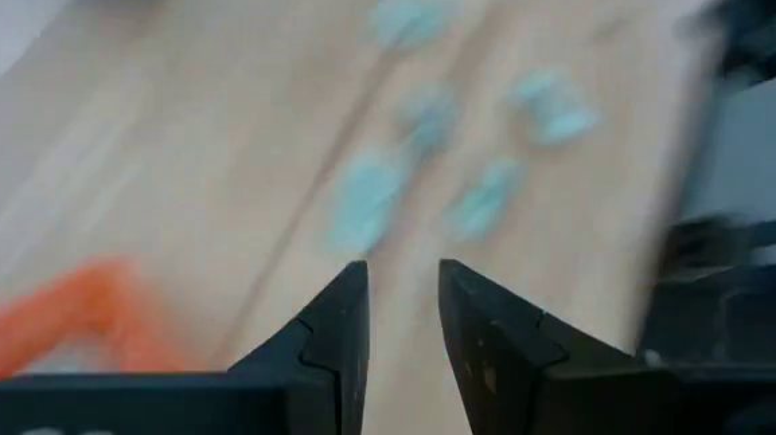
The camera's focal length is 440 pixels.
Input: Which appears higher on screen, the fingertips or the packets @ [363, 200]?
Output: the packets @ [363, 200]
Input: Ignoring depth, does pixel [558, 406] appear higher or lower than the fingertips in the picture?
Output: lower
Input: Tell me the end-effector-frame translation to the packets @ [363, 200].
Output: 0.3 inches to the left; 1.6 inches down; 6.4 inches forward
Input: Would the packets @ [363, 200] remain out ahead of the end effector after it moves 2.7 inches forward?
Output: yes
